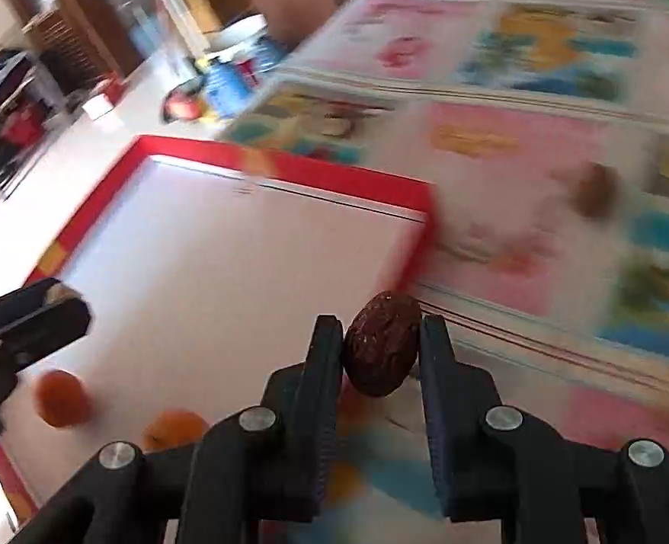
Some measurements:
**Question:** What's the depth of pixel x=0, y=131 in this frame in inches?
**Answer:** 121.5 inches

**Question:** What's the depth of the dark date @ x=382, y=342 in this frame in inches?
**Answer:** 4.3 inches

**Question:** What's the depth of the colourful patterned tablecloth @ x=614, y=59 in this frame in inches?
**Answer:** 9.6 inches

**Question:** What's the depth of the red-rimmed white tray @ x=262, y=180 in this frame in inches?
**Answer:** 11.4 inches

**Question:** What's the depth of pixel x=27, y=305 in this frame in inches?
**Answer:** 6.6 inches

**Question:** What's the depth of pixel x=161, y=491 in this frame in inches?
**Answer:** 2.8 inches

